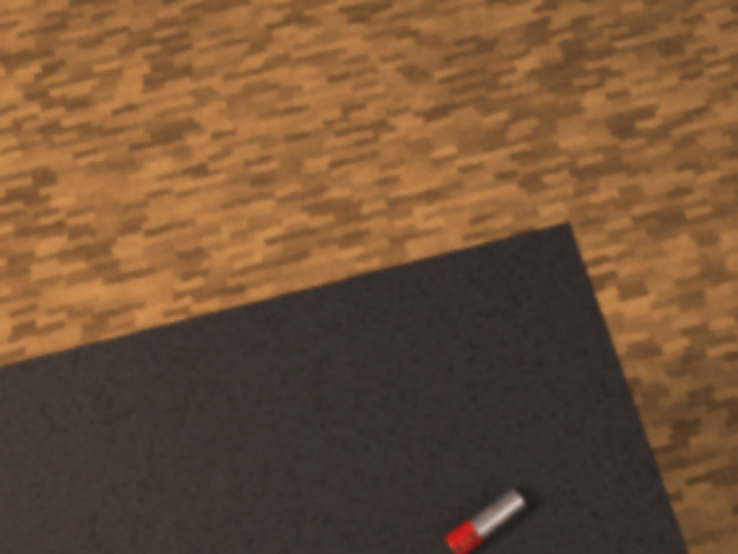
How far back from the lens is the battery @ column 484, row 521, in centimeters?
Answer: That's 35 cm.
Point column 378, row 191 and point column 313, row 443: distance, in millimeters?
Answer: Approximately 820 mm.
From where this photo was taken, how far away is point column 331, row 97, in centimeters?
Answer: Estimated at 124 cm.
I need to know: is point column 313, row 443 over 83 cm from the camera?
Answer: No.
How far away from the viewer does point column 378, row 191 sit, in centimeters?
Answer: I'd estimate 117 cm.
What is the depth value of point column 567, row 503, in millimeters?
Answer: Maybe 366 mm.
